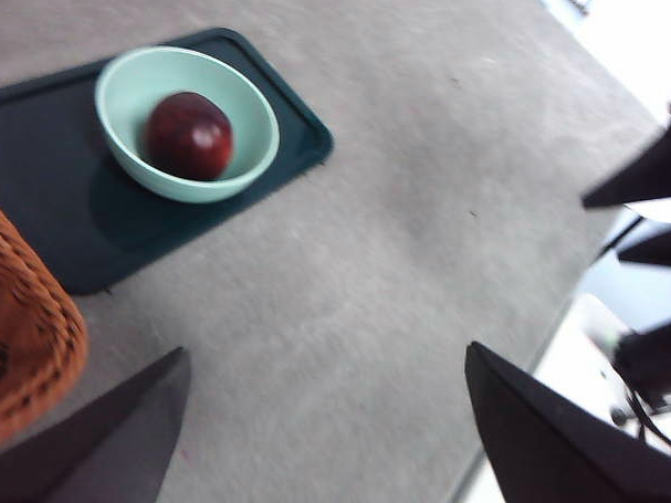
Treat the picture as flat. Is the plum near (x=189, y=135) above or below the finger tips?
Above

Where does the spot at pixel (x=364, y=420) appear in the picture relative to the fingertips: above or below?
Below

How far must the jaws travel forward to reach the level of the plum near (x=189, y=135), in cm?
Around 24.1 cm

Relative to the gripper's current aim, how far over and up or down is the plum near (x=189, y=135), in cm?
Left by 9.7 cm and up by 1.7 cm

